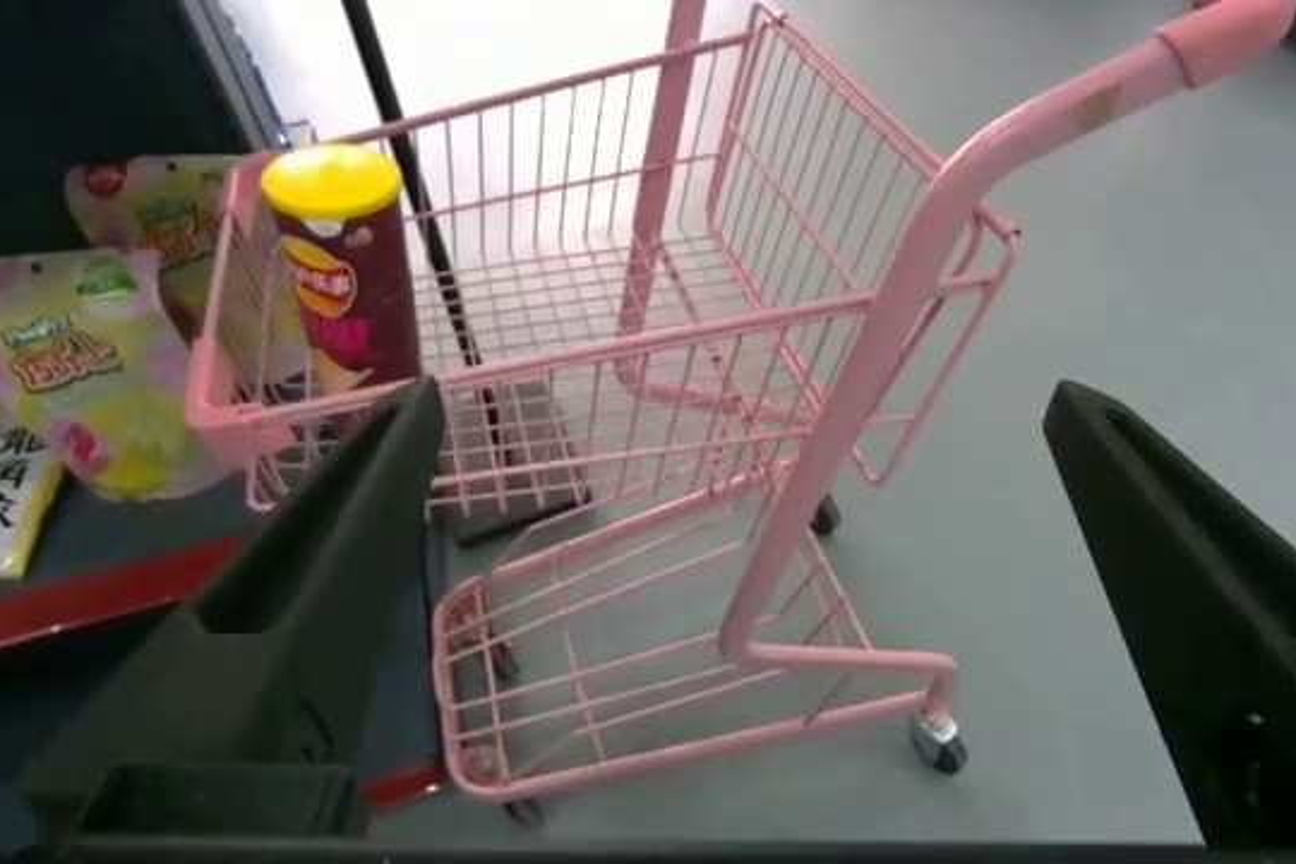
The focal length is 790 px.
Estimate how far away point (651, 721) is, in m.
1.006
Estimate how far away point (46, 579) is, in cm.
61.7
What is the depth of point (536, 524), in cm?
122.9
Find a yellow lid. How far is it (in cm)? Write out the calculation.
Location: (330, 181)
Edges: (262, 182), (402, 182)
Apparent size = 402 − 262 = 140 px
Real size ≈ 6.8 cm
Distance = focal length × real size / apparent size = 790 × 6.8 / 140 = 38.4 cm
